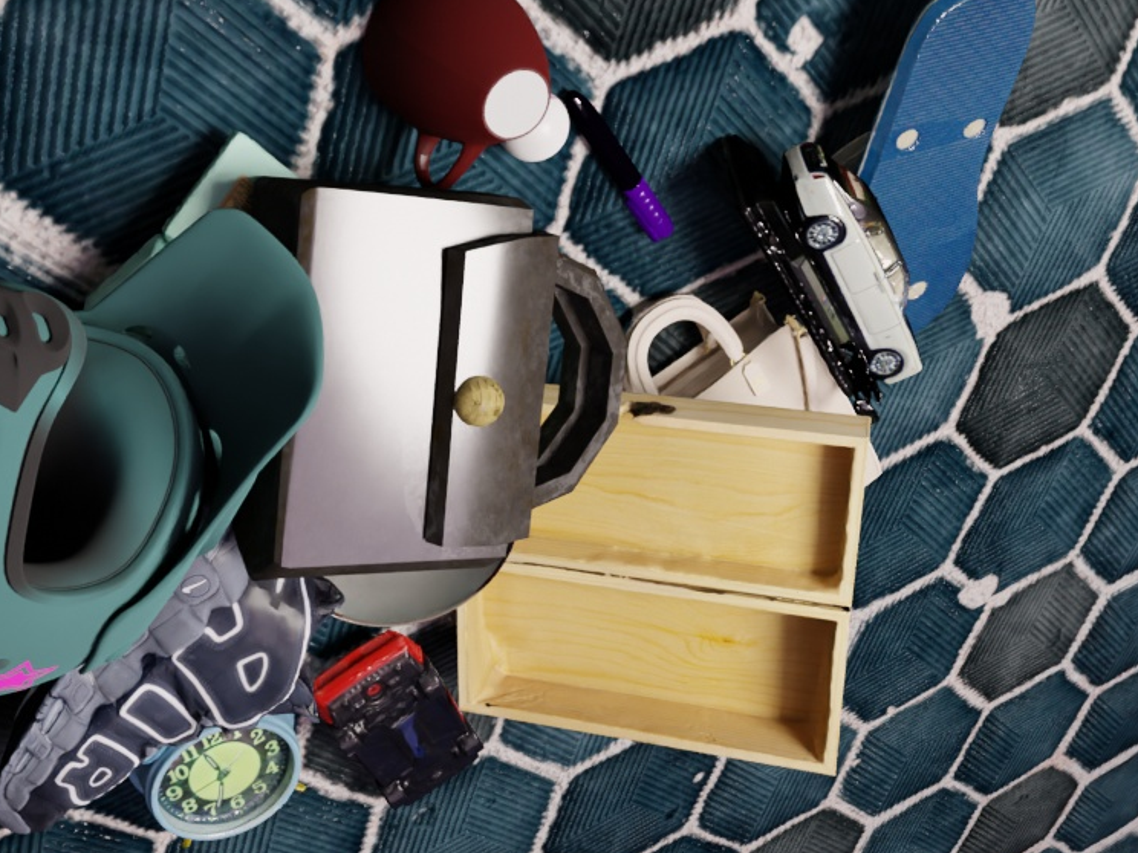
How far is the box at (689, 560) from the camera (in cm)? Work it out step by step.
Opposite edges: (460, 607), (849, 651)
True span across the view ≈ 24.7 cm
Span in pixels = √((849 - 460)² + (651 - 607)²) = 391 px
Focal length ≈ 1400 px
Depth = focal length × true span / span in pixels = 1400 × 24.7 / 391 = 88.4 cm
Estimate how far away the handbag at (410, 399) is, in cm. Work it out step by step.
Opposite edges: (425, 193), (425, 570)
True span across the view ≈ 19.1 cm
Span in pixels = 570 - 193 = 377 px
Depth = focal length × true span / span in pixels = 1400 × 19.1 / 377 = 70.9 cm
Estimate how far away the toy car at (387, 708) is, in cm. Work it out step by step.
Opposite edges: (349, 651), (438, 786)
True span across the view ≈ 11.3 cm
Span in pixels = √((438 - 349)² + (786 - 651)²) = 162 px
Depth = focal length × true span / span in pixels = 1400 × 11.3 / 162 = 97.7 cm
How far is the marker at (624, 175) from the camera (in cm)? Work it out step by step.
Opposite edges: (568, 91), (666, 239)
True span across the view ≈ 10.6 cm
Span in pixels = √((666 - 568)² + (239 - 91)²) = 178 px
Depth = focal length × true span / span in pixels = 1400 × 10.6 / 178 = 83.4 cm
